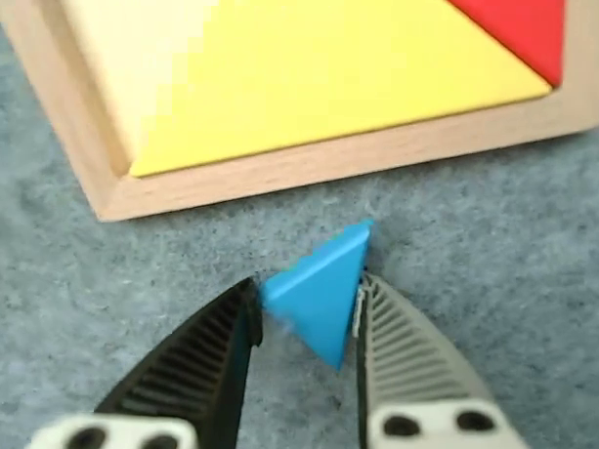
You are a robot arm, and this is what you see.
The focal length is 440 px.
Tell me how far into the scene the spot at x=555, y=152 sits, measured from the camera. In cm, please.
10.9 cm
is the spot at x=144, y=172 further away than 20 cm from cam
no
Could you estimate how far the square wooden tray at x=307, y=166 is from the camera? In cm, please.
10.4 cm
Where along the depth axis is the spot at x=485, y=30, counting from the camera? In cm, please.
8.8 cm
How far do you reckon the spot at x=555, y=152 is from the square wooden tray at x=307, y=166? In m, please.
0.061 m
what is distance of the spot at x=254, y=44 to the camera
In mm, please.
91 mm
